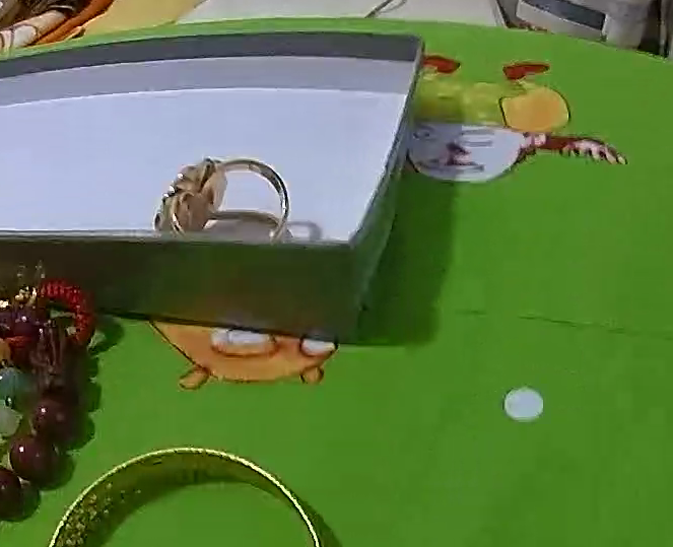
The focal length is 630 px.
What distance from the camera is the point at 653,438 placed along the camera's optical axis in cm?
14.2

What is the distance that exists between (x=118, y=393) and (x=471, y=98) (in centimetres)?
22.1

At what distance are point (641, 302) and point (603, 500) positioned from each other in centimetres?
7.6

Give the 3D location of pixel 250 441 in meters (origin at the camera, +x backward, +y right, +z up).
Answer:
(-0.145, -0.021, -0.040)

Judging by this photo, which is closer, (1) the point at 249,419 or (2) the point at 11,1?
(1) the point at 249,419

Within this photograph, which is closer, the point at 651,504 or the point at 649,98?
the point at 651,504

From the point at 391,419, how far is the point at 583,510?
52mm

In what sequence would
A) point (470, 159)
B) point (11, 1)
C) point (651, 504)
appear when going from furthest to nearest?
point (11, 1) → point (470, 159) → point (651, 504)

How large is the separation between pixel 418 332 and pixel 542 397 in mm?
39

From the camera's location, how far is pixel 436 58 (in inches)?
13.54

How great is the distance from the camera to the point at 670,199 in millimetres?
232

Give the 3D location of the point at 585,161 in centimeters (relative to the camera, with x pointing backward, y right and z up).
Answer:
(-25.1, 10.5, 5.2)

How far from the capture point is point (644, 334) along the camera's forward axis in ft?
0.564

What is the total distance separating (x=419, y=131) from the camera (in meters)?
0.268

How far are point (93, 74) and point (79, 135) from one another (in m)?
0.058

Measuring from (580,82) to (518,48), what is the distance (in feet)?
0.183

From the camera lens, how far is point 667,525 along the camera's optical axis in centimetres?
12.3

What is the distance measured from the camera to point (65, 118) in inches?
11.97

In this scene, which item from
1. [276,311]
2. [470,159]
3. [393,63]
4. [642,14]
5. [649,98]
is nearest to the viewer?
[276,311]

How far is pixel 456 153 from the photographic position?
252mm

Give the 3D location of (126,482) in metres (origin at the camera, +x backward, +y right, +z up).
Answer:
(-0.135, -0.050, -0.048)

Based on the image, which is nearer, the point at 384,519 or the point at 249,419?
the point at 384,519

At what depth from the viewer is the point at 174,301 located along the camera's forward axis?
0.174 m
